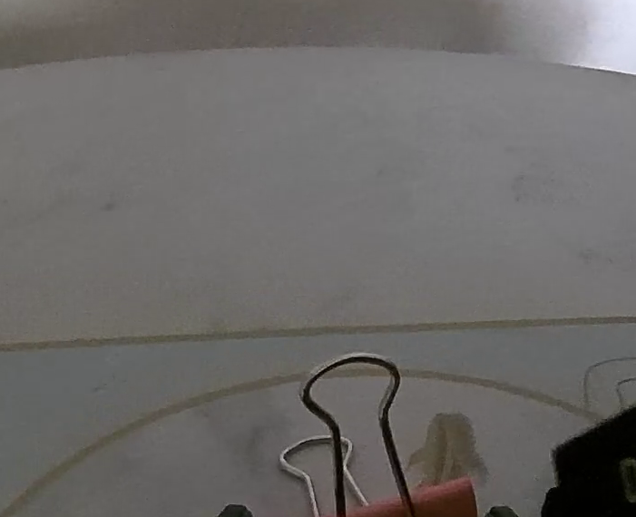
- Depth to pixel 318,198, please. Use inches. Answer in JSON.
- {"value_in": 11.3}
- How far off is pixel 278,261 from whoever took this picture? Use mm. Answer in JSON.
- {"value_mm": 249}
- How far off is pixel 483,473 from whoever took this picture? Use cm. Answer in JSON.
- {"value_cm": 17.1}
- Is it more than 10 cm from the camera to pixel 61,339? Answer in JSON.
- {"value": true}
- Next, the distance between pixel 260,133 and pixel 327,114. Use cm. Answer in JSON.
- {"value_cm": 4.1}
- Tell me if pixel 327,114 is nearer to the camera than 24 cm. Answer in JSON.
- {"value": false}
